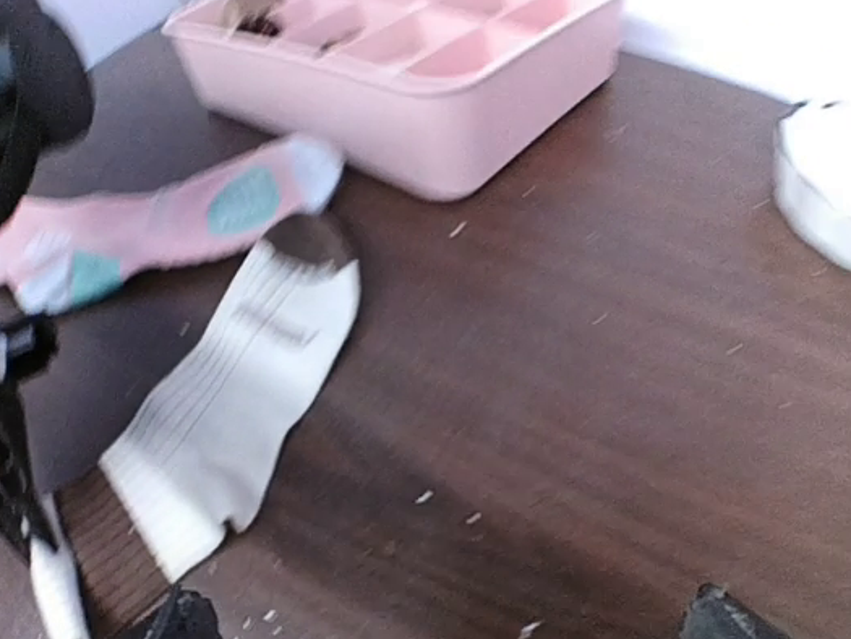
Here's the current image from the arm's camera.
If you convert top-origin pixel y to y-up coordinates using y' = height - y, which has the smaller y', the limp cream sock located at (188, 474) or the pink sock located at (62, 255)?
the limp cream sock
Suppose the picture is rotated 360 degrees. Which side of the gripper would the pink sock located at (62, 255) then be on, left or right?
left
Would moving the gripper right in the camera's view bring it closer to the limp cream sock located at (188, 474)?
no
